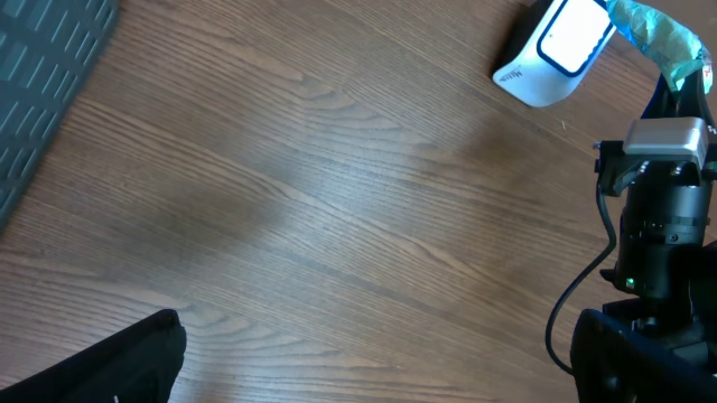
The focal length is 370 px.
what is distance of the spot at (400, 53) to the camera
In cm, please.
44.5 cm.

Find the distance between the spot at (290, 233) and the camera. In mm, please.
422 mm.

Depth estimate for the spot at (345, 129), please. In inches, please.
17.0 in.

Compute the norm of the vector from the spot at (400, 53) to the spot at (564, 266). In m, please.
0.385 m.

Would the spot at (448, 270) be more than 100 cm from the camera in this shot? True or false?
False.

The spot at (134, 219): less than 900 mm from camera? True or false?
True.

